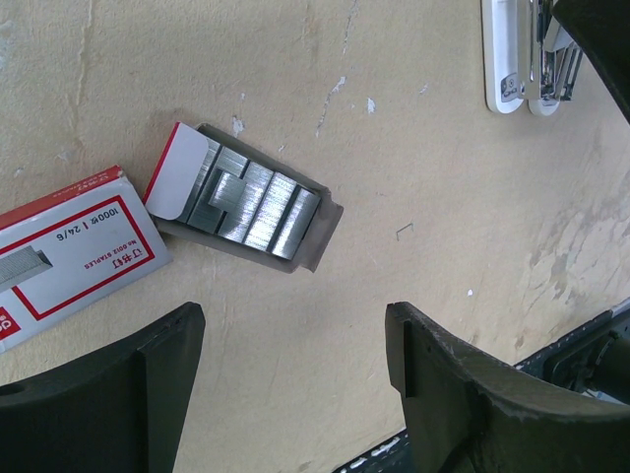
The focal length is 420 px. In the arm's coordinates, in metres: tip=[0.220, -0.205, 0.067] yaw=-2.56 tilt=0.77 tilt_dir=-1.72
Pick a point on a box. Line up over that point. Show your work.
Box: at (0, 280)
Where the gripper would land: (235, 265)
Gap right in the picture ≈ -0.086 m
Gap up in the picture ≈ 0.016 m (as if seen from straight overhead; perspective puts the point's pixel below the landing spot)
Picture right, in the arm's axes = (cos(yaw), sin(yaw)) = (cos(-2.56), sin(-2.56)) = (-0.836, -0.549)
Picture up, in the arm's axes = (-sin(yaw), cos(yaw)) = (0.549, -0.836)
Move = gap right × picture right + gap up × picture up = -0.086 × (-0.836, -0.549) + 0.016 × (0.549, -0.836) = (0.081, 0.034) m
Goal = tip + move = (0.220, -0.205) + (0.081, 0.034) = (0.301, -0.171) m
Length of the move = √(0.081² + 0.034²) = 0.088 m
Lined up already (within 0.02 m)? 0.088 ≥ 0.02, so no
